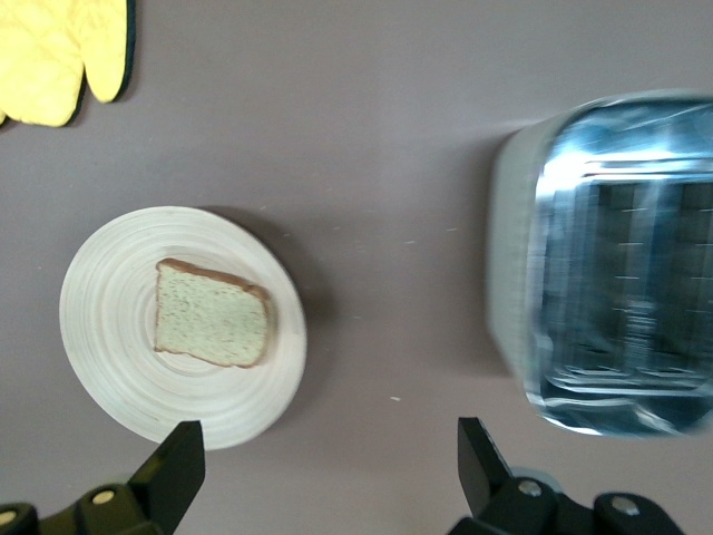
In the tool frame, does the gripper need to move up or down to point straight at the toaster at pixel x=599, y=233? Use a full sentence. For pointing at the toaster at pixel x=599, y=233, the required vertical shift in the gripper frame is up.
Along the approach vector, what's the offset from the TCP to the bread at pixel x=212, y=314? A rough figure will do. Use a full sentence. The gripper's remaining advance to be level with the bread at pixel x=212, y=314 is 34 centimetres.
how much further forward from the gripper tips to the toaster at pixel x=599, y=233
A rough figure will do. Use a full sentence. Moving straight along its axis, the tool tip reaches the level of the toaster at pixel x=599, y=233 after 15 centimetres.
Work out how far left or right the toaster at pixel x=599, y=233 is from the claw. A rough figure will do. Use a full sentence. The off-center distance of the toaster at pixel x=599, y=233 from the gripper centerline is 19 centimetres to the right.
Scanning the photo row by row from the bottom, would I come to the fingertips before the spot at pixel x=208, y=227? Yes.
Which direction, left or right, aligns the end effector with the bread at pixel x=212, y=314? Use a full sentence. Horizontally, the bread at pixel x=212, y=314 is offset from the gripper to the left.
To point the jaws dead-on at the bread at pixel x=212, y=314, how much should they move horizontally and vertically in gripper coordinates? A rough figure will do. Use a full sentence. To line the gripper up with the bread at pixel x=212, y=314 in its own frame, it should move 16 centimetres to the left and 3 centimetres down.
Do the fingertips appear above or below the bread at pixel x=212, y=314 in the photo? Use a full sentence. In the photo, the fingertips are below the bread at pixel x=212, y=314.
